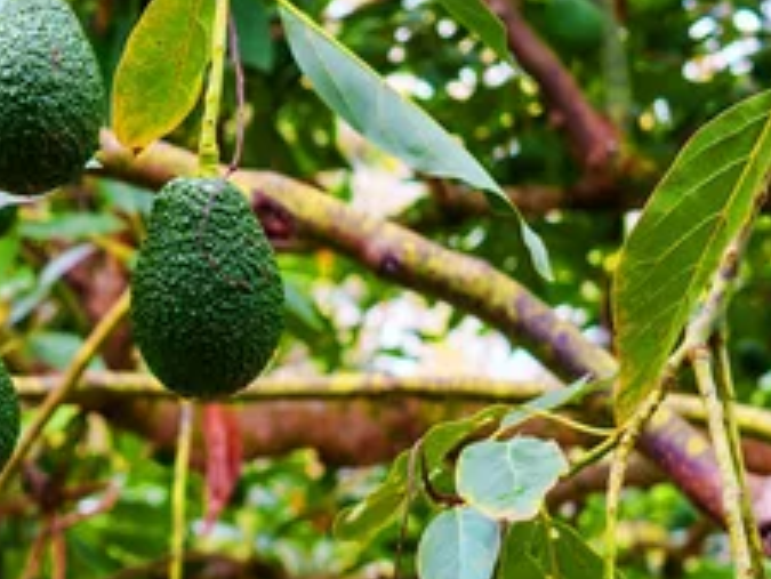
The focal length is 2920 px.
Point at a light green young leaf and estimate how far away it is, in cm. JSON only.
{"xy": [690, 238], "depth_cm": 125.1}
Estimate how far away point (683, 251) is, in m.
1.25
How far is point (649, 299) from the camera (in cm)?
125.9
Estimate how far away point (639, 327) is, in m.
1.26
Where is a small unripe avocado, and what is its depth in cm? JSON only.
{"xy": [207, 292], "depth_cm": 119.6}
